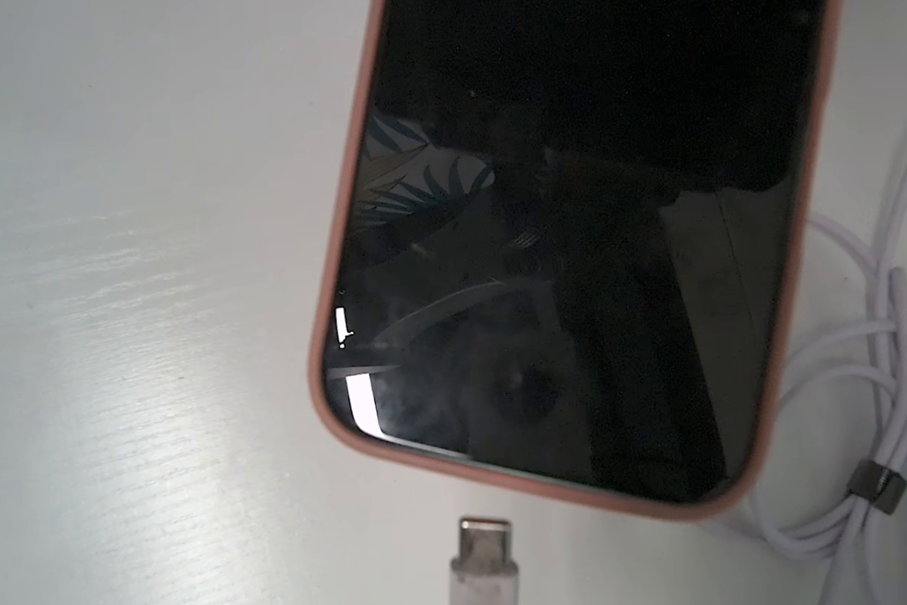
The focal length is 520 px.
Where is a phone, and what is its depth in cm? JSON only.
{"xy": [559, 279], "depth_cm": 8.1}
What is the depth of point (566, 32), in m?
0.08
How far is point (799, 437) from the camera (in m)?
0.20
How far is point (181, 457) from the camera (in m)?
0.17
